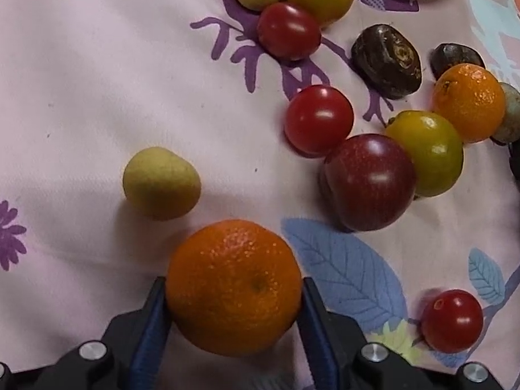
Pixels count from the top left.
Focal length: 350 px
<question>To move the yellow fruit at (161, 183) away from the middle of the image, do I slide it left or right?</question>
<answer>left</answer>
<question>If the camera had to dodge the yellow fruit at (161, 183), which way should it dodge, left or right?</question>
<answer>right</answer>
